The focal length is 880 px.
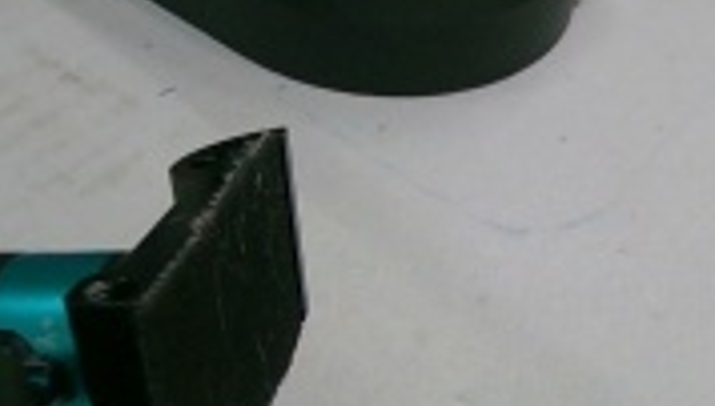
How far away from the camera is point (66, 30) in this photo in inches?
12.68

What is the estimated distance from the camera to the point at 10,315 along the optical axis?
3.50 inches

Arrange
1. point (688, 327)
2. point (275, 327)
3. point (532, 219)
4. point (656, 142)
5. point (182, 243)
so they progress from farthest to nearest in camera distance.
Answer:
point (656, 142) → point (532, 219) → point (688, 327) → point (275, 327) → point (182, 243)

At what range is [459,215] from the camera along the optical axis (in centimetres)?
26.4

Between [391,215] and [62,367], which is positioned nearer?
[62,367]

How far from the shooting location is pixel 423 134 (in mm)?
289

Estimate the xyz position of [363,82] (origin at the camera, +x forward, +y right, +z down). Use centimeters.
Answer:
(29.9, 0.3, -4.0)

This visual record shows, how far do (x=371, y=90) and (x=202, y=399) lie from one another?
222 millimetres

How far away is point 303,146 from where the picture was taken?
284 millimetres

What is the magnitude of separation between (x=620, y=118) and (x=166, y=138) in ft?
0.492

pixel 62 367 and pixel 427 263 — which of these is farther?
pixel 427 263

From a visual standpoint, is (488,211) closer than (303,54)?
Yes

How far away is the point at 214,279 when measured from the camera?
3.57 inches

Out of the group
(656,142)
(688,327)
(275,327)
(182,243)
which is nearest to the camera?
(182,243)

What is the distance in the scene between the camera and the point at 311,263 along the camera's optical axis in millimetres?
250

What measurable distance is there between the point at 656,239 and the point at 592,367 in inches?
2.16

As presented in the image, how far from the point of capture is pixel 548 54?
0.322 m

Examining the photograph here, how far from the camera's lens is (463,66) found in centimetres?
29.6

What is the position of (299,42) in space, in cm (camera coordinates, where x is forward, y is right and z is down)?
(29.5, -1.8, -5.2)

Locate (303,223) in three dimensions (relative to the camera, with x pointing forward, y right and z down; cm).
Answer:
(26.1, -1.5, 0.6)

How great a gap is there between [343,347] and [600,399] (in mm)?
68

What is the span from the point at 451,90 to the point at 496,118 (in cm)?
1.9
